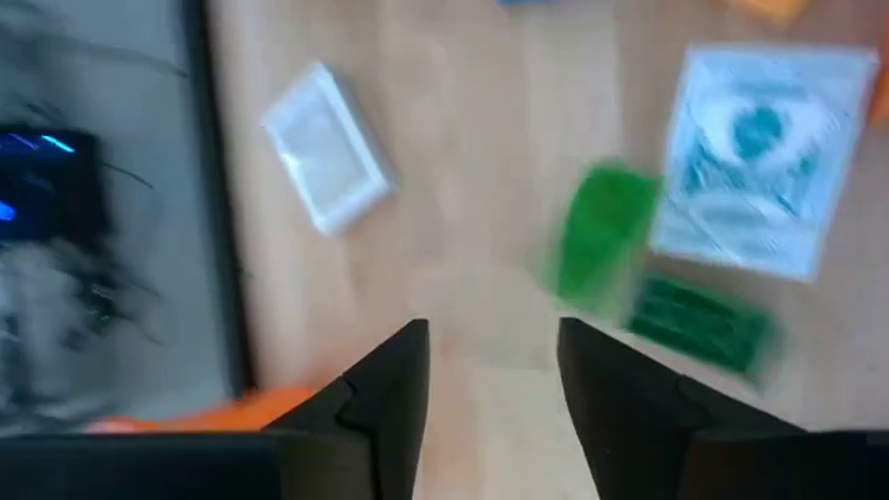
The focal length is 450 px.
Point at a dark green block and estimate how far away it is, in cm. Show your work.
Pixel: (695, 322)
Endpoints: (690, 355), (714, 296)
Span in pixels = √((714 − 690)² + (355 − 296)²) = 64 px
True span ≈ 3.0 cm
Depth = focal length × true span / span in pixels = 450 × 3.0 / 64 = 21.1 cm
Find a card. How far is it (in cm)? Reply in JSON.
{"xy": [757, 154], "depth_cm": 18.9}
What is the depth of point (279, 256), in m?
0.354
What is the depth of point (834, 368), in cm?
20.2
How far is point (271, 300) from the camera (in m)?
0.365
